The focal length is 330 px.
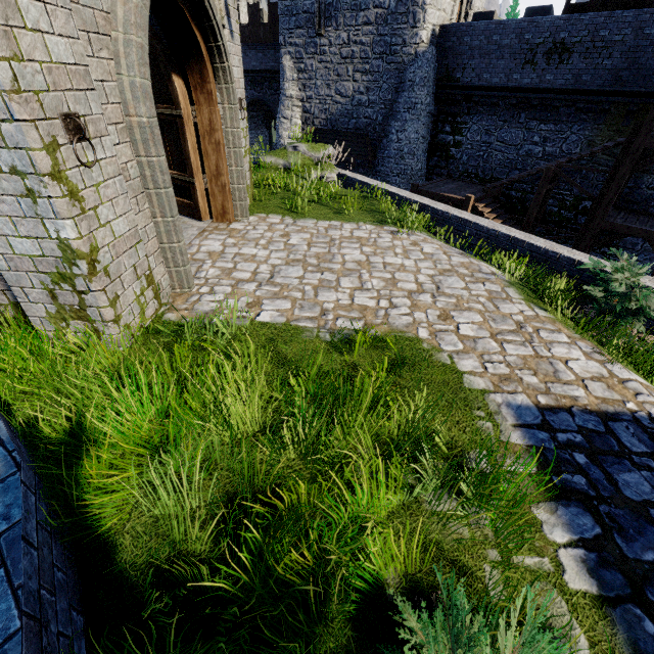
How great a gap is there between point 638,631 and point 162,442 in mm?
3585

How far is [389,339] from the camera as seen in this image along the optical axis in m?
4.05

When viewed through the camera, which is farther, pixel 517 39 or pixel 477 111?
pixel 477 111

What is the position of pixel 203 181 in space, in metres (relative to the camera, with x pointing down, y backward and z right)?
(-3.11, -6.99, -2.63)

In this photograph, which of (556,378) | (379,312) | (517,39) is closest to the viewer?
(556,378)

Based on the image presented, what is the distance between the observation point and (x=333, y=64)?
65.1 ft

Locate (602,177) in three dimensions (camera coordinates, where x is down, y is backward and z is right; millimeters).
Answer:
(-7282, -15906, 13396)

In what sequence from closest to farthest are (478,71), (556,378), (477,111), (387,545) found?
(387,545) → (556,378) → (478,71) → (477,111)

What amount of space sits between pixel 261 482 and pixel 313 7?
25.6 metres

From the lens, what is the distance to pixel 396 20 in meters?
17.1

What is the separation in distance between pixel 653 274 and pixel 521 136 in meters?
9.43

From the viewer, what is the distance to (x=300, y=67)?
21000 millimetres

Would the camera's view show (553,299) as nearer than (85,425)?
No

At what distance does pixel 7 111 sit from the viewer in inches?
96.3

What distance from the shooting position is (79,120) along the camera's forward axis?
9.37 feet

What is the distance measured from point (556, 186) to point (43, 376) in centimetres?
2195

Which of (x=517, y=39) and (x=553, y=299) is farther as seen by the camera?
(x=517, y=39)

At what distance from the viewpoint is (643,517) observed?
8.38ft

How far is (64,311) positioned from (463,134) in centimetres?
2213

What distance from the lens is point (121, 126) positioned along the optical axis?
3.58 m

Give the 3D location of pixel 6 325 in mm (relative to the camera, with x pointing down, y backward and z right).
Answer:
(-18, -3855, -3777)

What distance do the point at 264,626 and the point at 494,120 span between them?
2281cm

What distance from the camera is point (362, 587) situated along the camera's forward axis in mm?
2121
